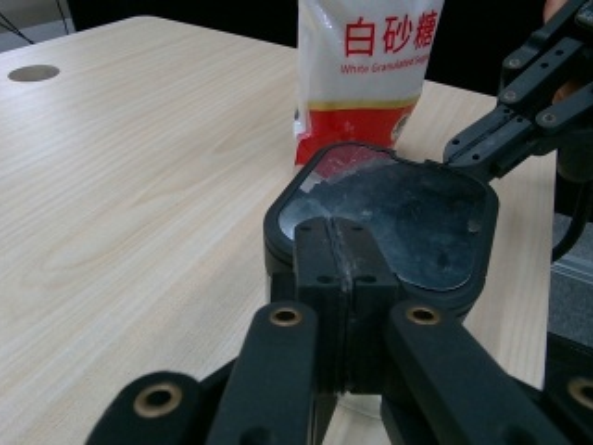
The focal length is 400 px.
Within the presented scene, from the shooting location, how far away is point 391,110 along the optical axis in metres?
0.27

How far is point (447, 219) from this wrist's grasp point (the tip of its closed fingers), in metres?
0.04

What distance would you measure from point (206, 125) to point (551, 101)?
0.873 ft

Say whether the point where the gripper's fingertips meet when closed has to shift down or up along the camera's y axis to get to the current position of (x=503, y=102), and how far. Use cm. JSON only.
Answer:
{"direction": "up", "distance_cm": 6.2}

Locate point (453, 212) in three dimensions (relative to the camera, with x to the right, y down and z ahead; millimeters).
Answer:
(49, -3, 125)

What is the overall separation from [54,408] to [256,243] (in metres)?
0.13

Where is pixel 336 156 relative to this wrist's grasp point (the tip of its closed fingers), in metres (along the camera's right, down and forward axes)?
(0.006, -0.032, 0.046)

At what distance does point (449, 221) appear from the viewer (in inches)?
4.77

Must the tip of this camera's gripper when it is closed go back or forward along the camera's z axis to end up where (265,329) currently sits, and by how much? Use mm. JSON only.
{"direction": "back", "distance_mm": 46}

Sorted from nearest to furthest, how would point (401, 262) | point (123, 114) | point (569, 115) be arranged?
point (401, 262) → point (569, 115) → point (123, 114)

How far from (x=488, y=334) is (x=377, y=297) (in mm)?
165

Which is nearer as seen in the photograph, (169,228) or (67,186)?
(169,228)

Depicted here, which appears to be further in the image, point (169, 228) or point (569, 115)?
point (169, 228)

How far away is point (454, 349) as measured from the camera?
0.06m

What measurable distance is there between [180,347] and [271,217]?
10.4 centimetres

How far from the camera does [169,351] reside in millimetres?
192

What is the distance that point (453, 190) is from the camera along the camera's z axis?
0.447 feet

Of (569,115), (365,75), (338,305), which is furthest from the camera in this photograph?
(365,75)

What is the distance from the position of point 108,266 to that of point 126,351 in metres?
0.06

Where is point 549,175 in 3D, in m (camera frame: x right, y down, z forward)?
(0.216, -0.040, 0.341)

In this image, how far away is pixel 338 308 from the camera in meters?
0.08

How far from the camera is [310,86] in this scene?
0.828 ft

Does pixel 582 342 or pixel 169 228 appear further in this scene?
pixel 582 342

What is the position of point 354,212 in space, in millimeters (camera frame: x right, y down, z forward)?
(19, -3, 128)

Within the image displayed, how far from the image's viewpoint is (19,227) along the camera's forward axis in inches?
9.71

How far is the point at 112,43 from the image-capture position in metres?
0.51

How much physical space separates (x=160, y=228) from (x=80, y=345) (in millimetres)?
86
